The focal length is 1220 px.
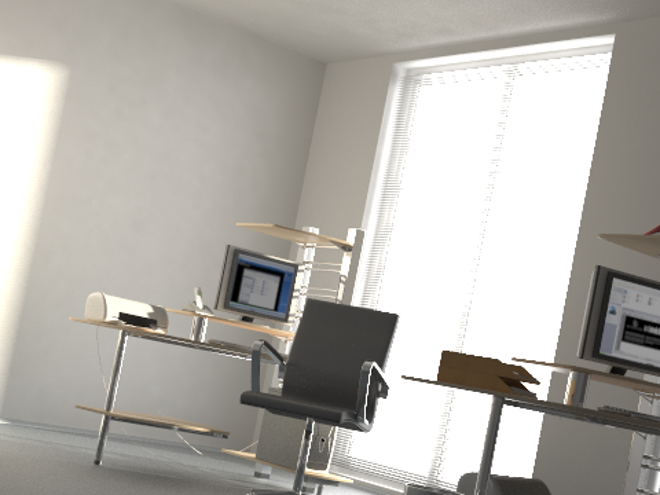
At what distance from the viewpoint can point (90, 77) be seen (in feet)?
26.8

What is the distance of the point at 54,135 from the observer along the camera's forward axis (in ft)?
26.4

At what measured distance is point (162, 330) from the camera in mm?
6750

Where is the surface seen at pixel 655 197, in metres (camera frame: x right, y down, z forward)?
(1.75, -0.27, 6.55)

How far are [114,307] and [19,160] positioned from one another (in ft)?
5.93

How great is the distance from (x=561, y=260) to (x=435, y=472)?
155 cm

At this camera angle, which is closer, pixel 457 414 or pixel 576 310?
pixel 576 310

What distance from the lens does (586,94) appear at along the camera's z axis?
7211 mm

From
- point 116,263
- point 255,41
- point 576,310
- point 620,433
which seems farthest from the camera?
point 255,41

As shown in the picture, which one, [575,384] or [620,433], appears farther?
[620,433]

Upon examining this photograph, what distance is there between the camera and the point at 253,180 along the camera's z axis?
895cm

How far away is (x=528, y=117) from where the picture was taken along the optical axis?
304 inches

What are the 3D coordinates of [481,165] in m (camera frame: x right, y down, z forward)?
(0.99, -0.53, 7.98)

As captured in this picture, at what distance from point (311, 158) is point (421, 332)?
192 centimetres

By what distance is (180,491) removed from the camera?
584cm

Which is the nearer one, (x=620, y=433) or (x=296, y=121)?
(x=620, y=433)

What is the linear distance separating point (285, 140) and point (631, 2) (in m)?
3.16

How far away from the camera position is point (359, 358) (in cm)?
588

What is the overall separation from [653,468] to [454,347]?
8.82 ft

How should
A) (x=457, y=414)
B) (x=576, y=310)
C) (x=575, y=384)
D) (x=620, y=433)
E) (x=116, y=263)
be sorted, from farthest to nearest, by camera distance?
(x=116, y=263) > (x=457, y=414) > (x=576, y=310) > (x=620, y=433) > (x=575, y=384)

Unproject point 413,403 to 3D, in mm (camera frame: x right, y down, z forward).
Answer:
(536, 1005, 7788)

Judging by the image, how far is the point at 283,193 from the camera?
911cm

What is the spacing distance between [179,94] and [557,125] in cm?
271
